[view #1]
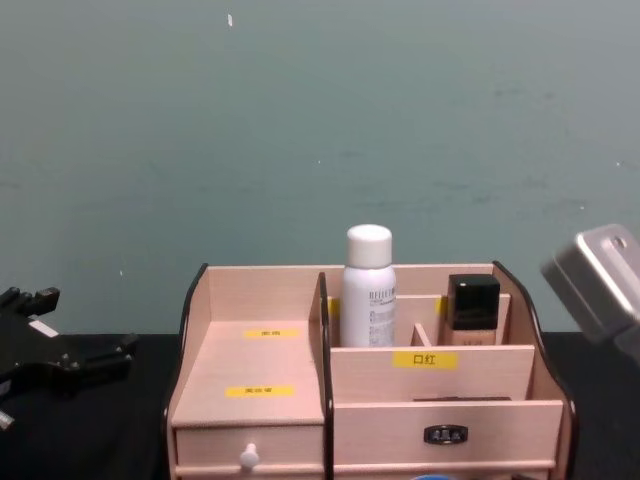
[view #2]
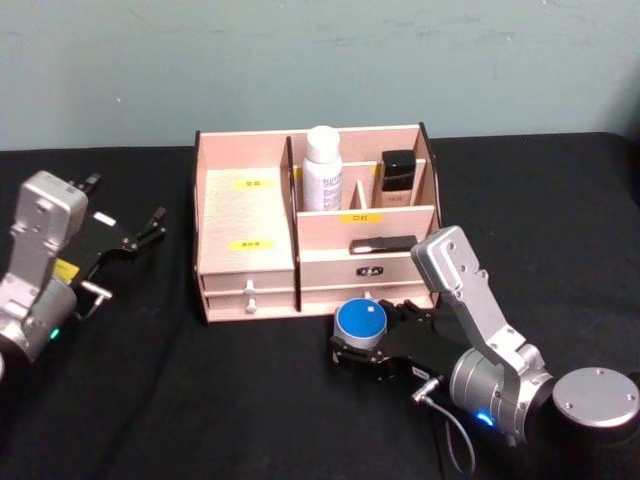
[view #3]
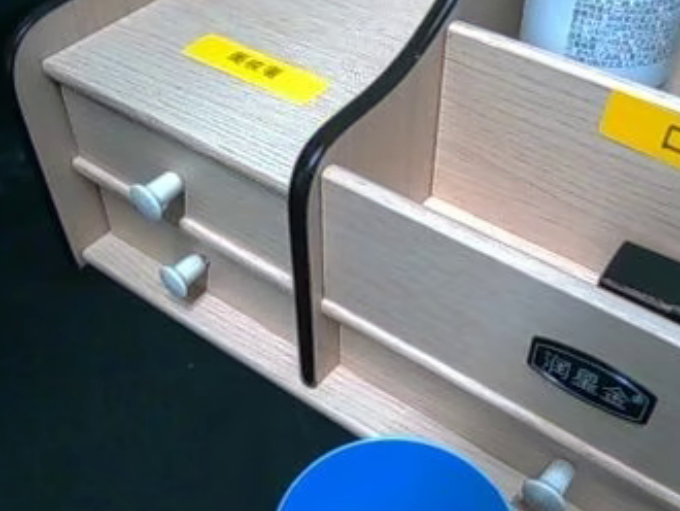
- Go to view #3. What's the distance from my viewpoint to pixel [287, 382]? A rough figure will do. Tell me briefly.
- Roughly 26 centimeters from the viewpoint.
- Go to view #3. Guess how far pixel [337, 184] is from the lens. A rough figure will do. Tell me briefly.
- Roughly 20 centimeters.
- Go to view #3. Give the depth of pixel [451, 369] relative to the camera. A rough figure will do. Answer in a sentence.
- That's 21 centimeters.
